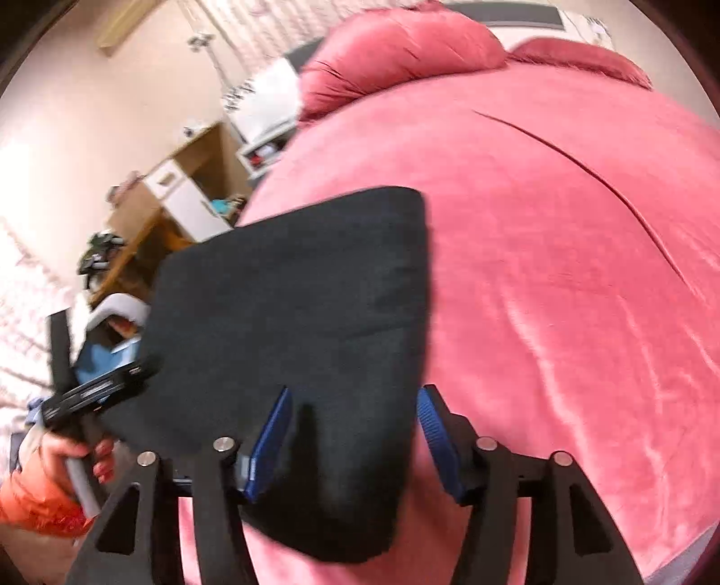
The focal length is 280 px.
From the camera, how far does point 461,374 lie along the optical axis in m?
0.155

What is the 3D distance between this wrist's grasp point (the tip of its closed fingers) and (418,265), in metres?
0.112

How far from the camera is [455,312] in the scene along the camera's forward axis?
0.585 ft

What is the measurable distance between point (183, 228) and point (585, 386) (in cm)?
151.3

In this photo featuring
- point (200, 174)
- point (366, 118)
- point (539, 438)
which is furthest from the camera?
point (200, 174)

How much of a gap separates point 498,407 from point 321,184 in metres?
0.391

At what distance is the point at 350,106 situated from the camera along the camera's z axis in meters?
0.728

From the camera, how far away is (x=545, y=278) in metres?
0.160

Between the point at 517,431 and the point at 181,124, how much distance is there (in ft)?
7.393

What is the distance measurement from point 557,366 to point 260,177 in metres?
1.641

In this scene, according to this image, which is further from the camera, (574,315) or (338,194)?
(338,194)

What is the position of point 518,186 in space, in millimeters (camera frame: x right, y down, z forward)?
(161, -126, 219)

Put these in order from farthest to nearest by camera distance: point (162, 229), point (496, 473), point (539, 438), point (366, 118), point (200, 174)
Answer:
point (200, 174)
point (162, 229)
point (366, 118)
point (539, 438)
point (496, 473)

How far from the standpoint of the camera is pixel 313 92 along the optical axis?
70.5 centimetres

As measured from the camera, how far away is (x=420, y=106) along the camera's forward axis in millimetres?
474

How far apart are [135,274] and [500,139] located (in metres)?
1.439

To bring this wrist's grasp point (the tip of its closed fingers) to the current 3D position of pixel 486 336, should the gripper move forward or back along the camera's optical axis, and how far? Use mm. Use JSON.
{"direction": "forward", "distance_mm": 31}

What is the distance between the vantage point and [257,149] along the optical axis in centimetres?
137.8

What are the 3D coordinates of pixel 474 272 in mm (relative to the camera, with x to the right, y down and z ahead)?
(88, -31, 189)

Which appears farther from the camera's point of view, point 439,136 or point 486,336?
point 439,136

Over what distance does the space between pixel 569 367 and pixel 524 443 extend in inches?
2.11

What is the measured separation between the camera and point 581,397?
0.381 ft

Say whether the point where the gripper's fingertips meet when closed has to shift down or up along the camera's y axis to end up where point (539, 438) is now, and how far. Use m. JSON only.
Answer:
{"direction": "down", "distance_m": 0.031}

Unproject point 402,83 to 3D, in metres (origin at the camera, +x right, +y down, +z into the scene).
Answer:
(0.159, -0.772, 0.685)

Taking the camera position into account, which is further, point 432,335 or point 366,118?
point 366,118

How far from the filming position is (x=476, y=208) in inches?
8.84

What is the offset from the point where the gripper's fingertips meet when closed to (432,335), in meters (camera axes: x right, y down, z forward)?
(0.049, -0.023, 0.047)
